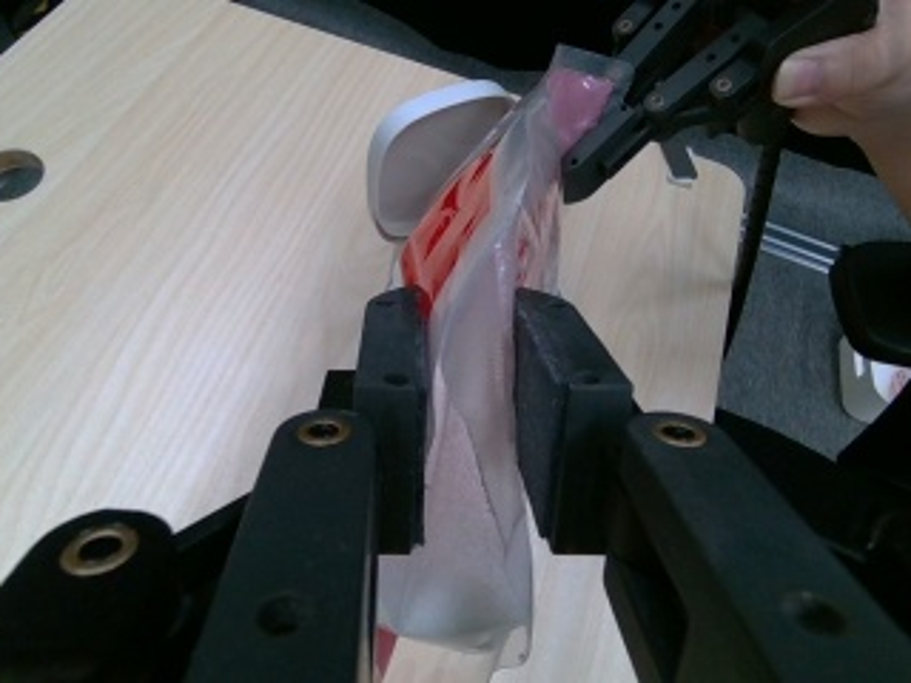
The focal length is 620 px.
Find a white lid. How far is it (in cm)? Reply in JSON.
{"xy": [434, 129], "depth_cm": 26.4}
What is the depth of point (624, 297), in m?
0.438
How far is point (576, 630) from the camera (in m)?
0.330
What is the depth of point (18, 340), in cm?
37.6
